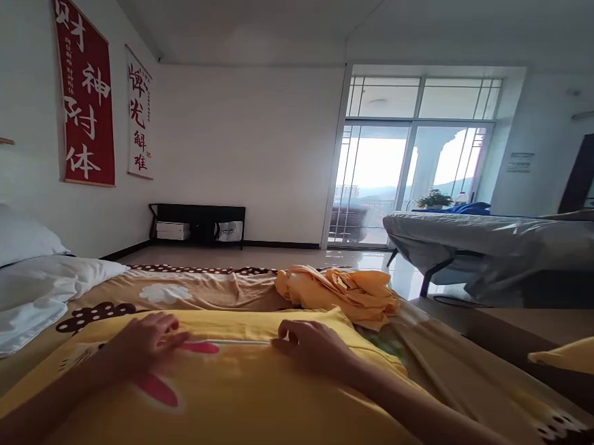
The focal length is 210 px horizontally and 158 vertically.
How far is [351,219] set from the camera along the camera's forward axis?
353.2 cm

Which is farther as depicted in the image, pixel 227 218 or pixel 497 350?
pixel 227 218

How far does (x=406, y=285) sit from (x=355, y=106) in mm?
7421

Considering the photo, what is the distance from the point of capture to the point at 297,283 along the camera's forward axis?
729mm

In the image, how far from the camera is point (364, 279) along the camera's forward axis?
2.745 ft

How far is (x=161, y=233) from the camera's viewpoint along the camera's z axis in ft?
7.501

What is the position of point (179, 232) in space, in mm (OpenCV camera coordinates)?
(-1389, 169, 2246)

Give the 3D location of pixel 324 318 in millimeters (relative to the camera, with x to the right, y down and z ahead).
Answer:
(56, 296, 523)

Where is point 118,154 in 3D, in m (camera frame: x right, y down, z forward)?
(-1.591, -0.825, 1.567)

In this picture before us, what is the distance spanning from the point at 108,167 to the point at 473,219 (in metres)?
2.486

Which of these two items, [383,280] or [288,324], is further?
[383,280]

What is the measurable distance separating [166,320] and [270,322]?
8.23 inches

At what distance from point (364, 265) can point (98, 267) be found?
348.3 cm

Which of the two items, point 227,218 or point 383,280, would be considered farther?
point 227,218

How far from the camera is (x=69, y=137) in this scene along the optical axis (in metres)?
1.067

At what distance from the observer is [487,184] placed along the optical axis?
3.980 metres

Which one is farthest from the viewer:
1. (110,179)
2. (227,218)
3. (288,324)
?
(227,218)

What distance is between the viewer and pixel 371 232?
3971 mm

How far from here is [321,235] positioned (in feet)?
9.983

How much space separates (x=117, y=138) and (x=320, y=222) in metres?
2.519

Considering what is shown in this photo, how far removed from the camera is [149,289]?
2.267 ft

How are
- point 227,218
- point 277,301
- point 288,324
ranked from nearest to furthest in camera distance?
point 288,324 → point 277,301 → point 227,218

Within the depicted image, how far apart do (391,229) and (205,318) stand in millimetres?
1746
